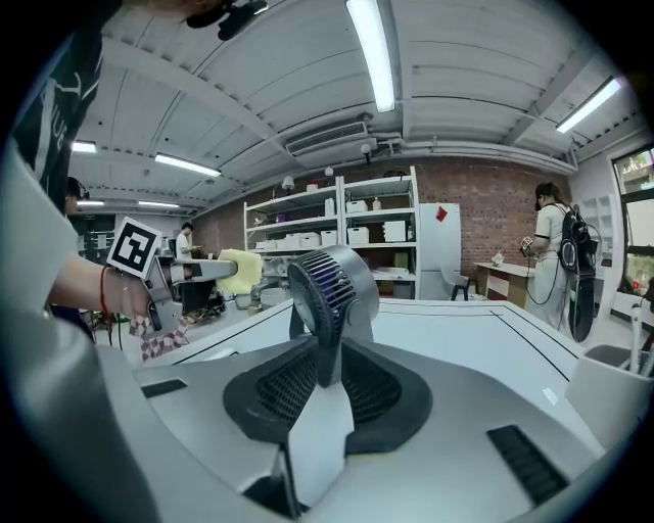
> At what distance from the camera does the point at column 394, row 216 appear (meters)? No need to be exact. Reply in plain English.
Close to 2.0 meters.
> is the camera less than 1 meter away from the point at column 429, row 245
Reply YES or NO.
NO
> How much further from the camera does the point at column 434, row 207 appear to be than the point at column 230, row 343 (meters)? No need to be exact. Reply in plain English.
Around 1.4 meters, I think.
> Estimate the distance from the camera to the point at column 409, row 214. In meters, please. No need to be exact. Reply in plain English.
Its depth is about 1.9 meters.
